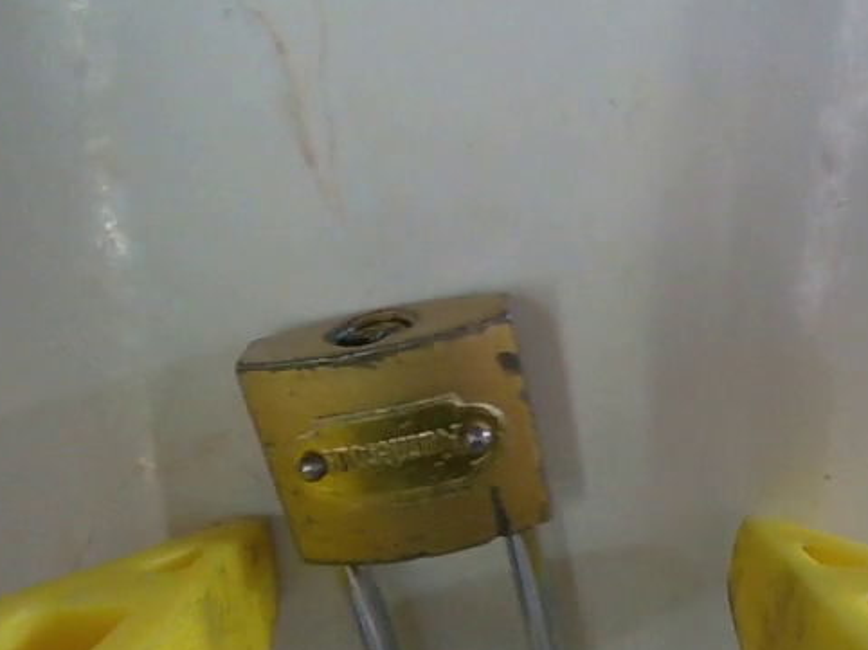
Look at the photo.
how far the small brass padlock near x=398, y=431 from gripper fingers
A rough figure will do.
The small brass padlock near x=398, y=431 is 3 cm away.
